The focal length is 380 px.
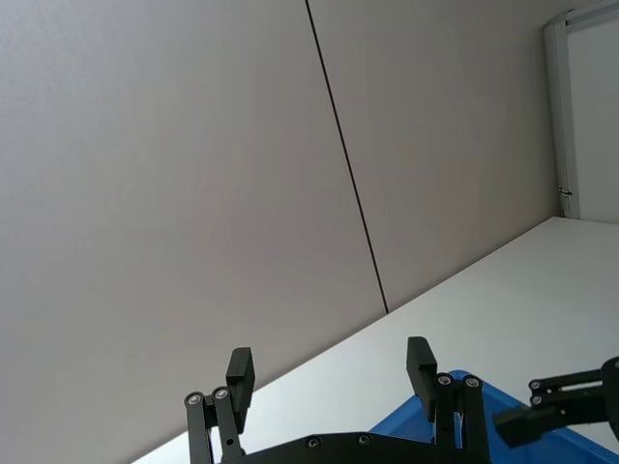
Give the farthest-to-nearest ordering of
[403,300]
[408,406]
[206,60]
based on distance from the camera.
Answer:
[403,300] → [206,60] → [408,406]

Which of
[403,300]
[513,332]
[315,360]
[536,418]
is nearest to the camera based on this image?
[536,418]

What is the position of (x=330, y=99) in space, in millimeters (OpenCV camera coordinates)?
(25, -171, 512)

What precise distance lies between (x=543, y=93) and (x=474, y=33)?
0.194 metres

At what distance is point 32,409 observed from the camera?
1.354 ft

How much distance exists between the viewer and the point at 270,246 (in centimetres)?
50.6

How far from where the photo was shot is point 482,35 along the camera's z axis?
1.979 ft

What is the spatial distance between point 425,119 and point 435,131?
0.029 m

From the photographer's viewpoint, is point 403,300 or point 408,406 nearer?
point 408,406

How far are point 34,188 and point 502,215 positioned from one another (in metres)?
0.703

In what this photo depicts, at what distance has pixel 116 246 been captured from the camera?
1.398 feet

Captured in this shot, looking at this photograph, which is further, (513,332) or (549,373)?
(513,332)

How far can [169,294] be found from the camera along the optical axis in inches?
18.09

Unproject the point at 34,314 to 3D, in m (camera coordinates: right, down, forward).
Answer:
(-0.295, 0.094, 0.401)

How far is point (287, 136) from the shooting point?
1.621 ft

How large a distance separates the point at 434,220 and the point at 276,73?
0.341m

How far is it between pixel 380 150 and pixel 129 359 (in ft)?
1.412

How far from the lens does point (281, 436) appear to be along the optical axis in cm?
43.0

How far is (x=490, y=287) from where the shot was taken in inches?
23.24

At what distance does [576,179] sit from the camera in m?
0.685

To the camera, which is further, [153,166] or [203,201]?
[203,201]

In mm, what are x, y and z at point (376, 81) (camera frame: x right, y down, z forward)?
(92, -205, 538)

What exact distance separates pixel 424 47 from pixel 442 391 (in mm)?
538
